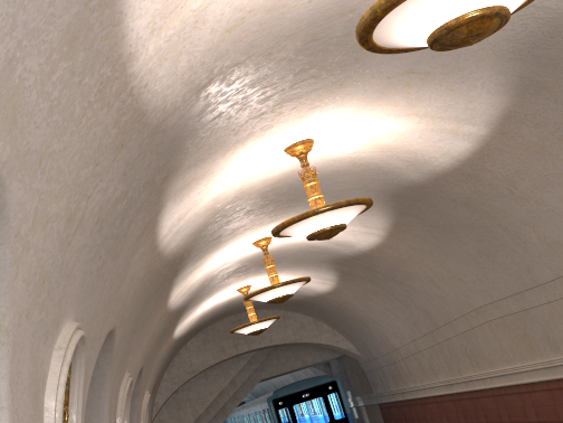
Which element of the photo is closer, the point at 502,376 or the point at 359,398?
the point at 502,376

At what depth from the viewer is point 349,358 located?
86.9ft

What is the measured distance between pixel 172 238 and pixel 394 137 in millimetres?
2427

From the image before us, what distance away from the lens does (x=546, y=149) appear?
9149mm

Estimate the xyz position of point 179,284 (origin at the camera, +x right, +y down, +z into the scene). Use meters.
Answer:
(-1.38, 0.99, 13.31)

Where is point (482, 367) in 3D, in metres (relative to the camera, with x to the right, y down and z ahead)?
(3.12, 2.43, 15.41)

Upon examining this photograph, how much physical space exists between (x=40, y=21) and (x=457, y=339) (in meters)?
13.4

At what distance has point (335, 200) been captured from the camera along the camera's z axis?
12.5m

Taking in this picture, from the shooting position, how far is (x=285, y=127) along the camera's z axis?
8766mm

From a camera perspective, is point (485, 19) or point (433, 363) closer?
point (485, 19)

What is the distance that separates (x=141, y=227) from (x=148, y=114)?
234 centimetres

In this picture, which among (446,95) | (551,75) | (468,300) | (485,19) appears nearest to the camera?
(485,19)

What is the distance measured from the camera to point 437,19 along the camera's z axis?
4562mm

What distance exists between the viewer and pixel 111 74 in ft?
15.3

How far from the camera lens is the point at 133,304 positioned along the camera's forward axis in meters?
10.2

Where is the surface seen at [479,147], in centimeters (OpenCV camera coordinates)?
(192, -61, 972)

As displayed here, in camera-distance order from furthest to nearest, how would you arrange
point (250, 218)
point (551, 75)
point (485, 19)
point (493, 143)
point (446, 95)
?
point (250, 218)
point (493, 143)
point (446, 95)
point (551, 75)
point (485, 19)

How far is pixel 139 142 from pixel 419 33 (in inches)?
81.4

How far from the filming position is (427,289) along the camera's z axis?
51.2ft

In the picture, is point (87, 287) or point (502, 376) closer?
point (87, 287)

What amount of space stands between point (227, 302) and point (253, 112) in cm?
1296

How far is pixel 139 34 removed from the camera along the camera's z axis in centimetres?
464

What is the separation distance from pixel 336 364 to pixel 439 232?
53.5 ft
